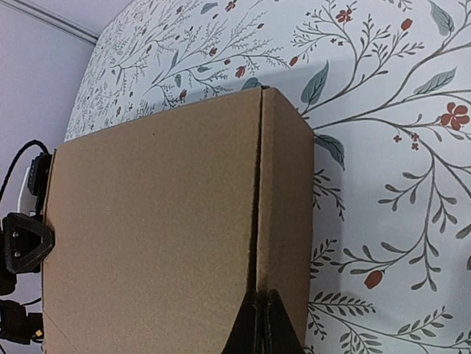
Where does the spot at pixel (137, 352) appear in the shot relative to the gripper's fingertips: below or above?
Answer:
In the shot, the spot at pixel (137, 352) is below the gripper's fingertips.
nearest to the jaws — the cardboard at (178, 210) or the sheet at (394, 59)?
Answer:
The cardboard is closer.
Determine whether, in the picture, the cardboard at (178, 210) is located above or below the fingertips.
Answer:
In the picture, the cardboard at (178, 210) is above the fingertips.
